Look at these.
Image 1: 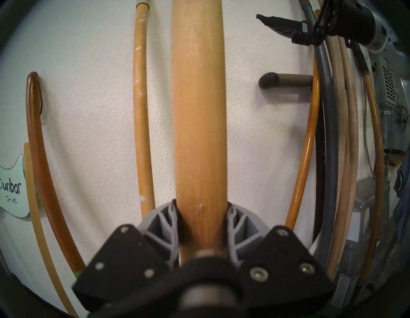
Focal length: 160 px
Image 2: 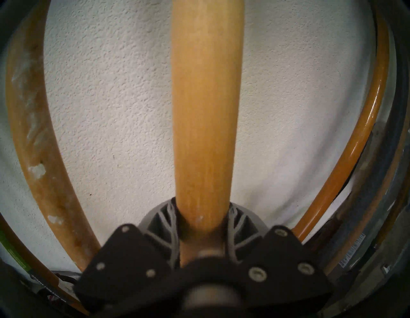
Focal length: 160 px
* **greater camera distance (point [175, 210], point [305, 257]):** Point [175, 210].
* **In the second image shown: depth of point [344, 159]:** 0.178 meters.
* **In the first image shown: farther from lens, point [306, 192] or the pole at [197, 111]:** Point [306, 192].
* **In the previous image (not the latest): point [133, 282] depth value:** 0.049 meters.
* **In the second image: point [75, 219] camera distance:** 0.077 meters.
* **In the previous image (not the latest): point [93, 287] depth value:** 0.044 meters.
